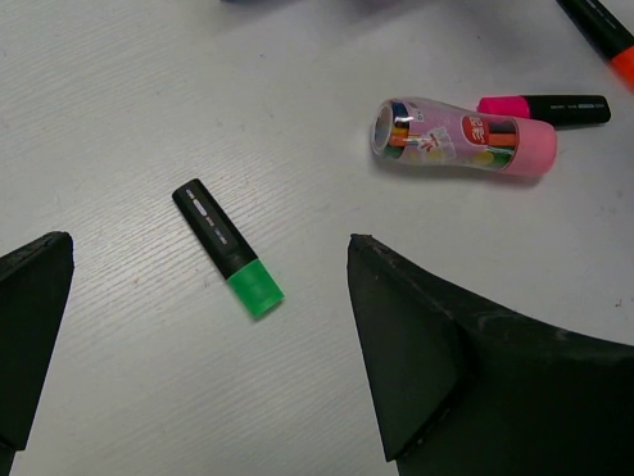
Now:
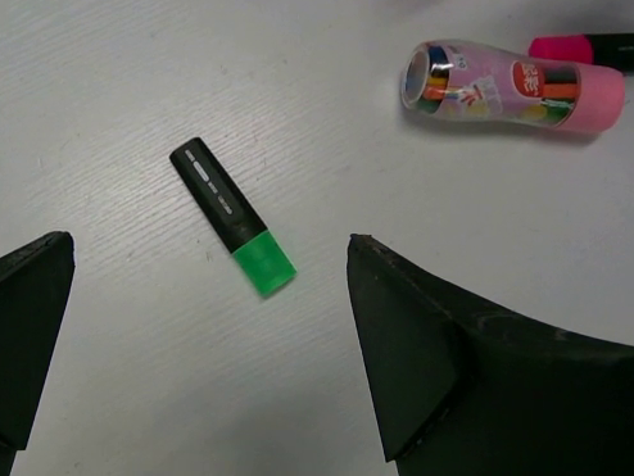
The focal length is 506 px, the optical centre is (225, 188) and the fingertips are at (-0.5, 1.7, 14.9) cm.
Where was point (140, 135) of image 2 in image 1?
[146, 177]
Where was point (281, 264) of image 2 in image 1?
[270, 289]
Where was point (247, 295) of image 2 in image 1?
[240, 318]
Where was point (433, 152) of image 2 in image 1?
[400, 192]
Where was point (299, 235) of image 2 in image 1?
[286, 265]
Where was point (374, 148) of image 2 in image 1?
[350, 189]
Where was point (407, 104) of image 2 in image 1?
[376, 151]
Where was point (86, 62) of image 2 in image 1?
[100, 115]
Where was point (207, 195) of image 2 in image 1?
[205, 228]
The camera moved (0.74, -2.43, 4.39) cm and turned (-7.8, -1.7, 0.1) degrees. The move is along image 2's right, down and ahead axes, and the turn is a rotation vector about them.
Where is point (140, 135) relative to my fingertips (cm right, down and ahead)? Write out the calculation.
Match in image 1: (146, 177)
Lens distortion: small
Corrected for the turn = (146, 177) rotated by (7.8, 1.7, -0.1) degrees = (160, 108)
Parallax in y = 108 − 135 = -27 px
Pixels from centre = 108 − 188 = -80 px
Depth = (focal length × move down − pixels from centre × move ahead) / parallax = (506 × (-2.43) − (-80) × 4.39) / (-27) = (-1229.58 − (-351.2)) / (-27) = -878.38 / (-27) = 32.5 cm
Right of the camera = (x − centre x) × depth / focal length = (140 − 225) × 32.5 / 506 = -5.5 cm
Down from the camera = (y − centre y) × depth / focal length = (135 − 188) × 32.5 / 506 = -3.4 cm
Offset = (right, down, depth) − fingertips = (-5.5, -3.4, 32.5) − (-0.5, 1.7, 14.9) = (-5.0, -5.1, 17.6) cm
If I closed now, would that point be between the fingertips? no
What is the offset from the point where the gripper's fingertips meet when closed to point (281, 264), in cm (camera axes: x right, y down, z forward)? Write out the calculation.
Match in image 1: (270, 289)
Lens distortion: small
Corrected for the turn = (270, 289) rotated by (7.8, 1.7, -0.1) degrees = (284, 219)
Parallax in y = 219 − 264 = -45 px
Pixels from centre = 219 − 188 = 31 px
Depth = (focal length × move down − pixels from centre × move ahead) / parallax = (506 × (-2.43) − 31 × 4.39) / (-45) = (-1229.58 − 136.09) / (-45) = -1365.67 / (-45) = 30.3 cm
Right of the camera = (x − centre x) × depth / focal length = (281 − 225) × 30.3 / 506 = 3.4 cm
Down from the camera = (y − centre y) × depth / focal length = (264 − 188) × 30.3 / 506 = 4.6 cm
Offset = (right, down, depth) − fingertips = (3.4, 4.6, 30.3) − (-0.5, 1.7, 14.9) = (3.9, 2.9, 15.4) cm
If I closed now, would that point be between the fingertips? no
